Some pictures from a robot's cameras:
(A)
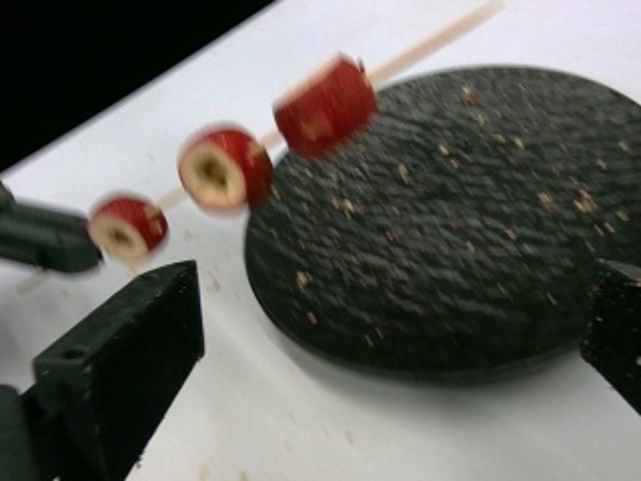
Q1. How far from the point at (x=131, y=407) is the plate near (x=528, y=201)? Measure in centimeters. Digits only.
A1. 18.9

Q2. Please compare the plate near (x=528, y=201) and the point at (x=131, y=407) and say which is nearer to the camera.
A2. point at (x=131, y=407)

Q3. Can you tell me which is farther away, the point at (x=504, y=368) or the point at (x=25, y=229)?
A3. point at (x=25, y=229)

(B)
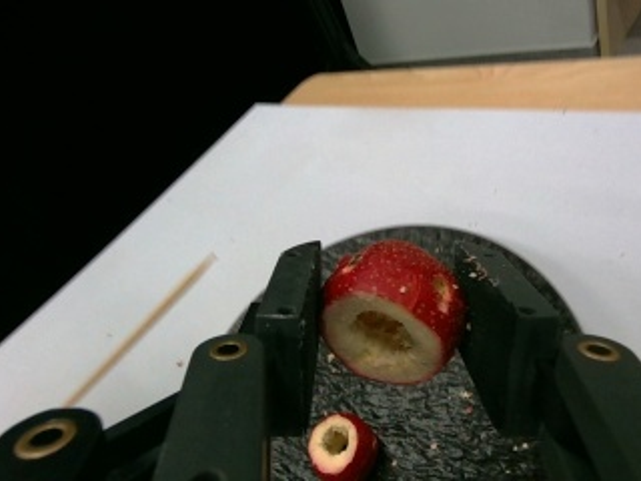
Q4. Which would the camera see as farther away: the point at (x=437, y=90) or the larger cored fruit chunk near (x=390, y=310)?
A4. point at (x=437, y=90)

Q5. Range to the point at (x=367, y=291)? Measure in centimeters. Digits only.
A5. 8.8

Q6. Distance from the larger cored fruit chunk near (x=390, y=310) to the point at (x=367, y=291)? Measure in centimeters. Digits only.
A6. 0.6

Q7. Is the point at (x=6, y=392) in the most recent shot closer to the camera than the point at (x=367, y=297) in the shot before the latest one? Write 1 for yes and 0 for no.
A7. 0

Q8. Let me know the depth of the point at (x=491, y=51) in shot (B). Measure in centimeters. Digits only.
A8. 144.6

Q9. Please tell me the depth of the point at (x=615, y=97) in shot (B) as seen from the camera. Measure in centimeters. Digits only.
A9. 29.5

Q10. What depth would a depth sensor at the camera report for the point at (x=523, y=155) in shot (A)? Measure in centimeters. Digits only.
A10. 21.9

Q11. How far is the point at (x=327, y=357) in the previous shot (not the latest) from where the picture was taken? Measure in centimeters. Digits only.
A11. 17.2

